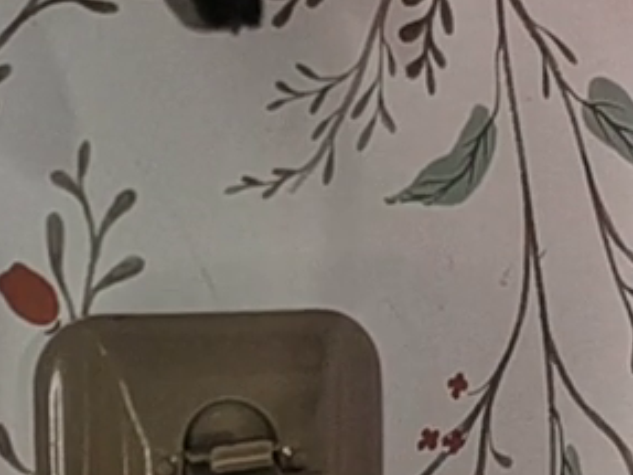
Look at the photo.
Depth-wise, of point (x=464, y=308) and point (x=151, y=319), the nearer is point (x=151, y=319).
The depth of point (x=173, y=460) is 90 mm.
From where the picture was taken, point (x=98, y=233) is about 112 mm away.
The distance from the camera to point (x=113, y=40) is 116 mm.
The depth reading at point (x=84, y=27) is 115 mm.
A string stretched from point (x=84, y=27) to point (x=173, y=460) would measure 70 mm.
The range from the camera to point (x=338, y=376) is 102 mm.
